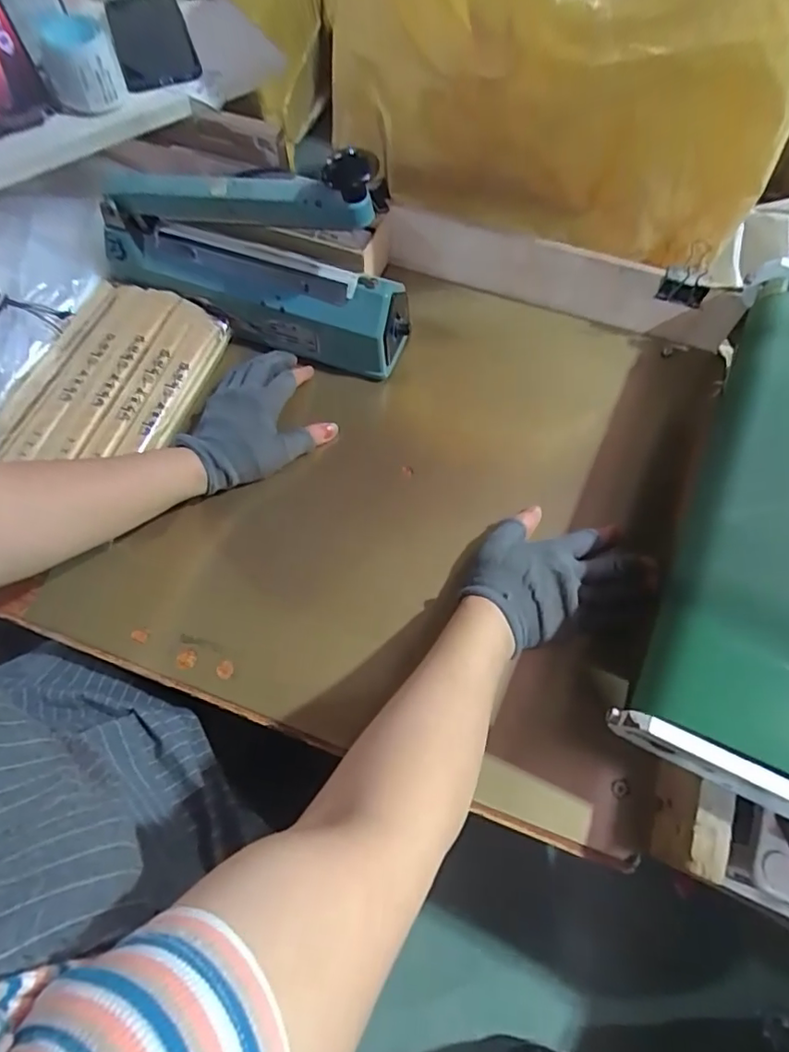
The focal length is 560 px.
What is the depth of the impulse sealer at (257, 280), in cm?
51.7
